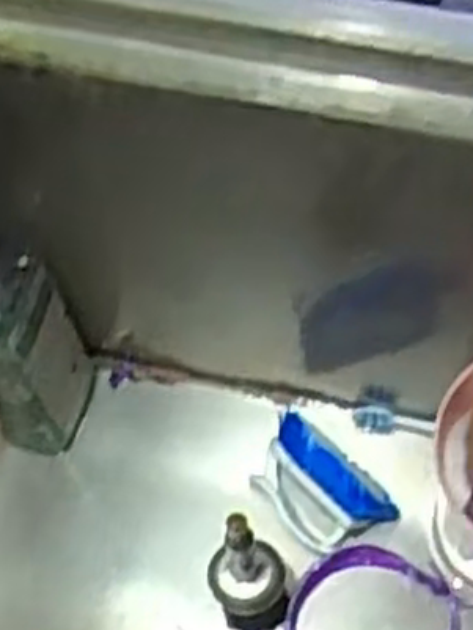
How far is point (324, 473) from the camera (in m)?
0.871
